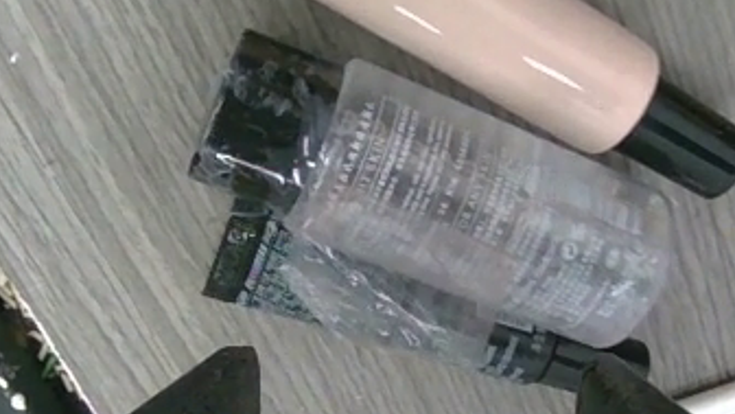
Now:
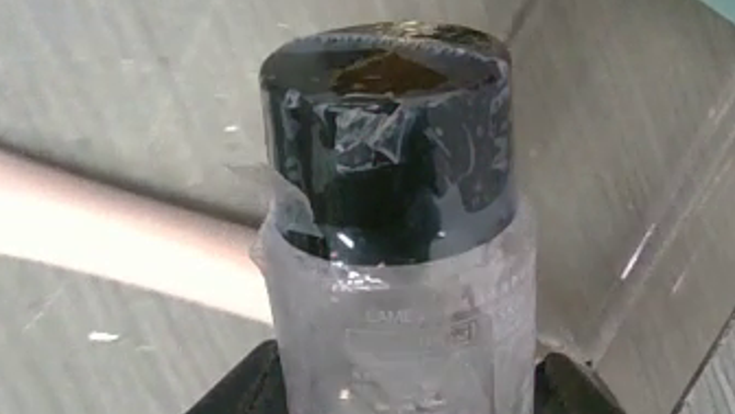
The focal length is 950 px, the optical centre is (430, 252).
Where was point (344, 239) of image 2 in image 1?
moved
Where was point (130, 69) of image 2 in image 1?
out of view
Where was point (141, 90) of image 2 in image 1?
out of view
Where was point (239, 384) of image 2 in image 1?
on the gripper
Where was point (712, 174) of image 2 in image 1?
out of view
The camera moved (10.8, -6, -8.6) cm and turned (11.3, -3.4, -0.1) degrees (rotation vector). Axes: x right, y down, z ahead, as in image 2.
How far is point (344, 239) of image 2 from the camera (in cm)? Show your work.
Same point in image 1: it moved, so can't triangulate
Depth ≈ 11.8 cm
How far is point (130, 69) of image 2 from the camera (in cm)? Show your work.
Same point in image 1: out of view, so can't triangulate
Depth ≈ 26.1 cm
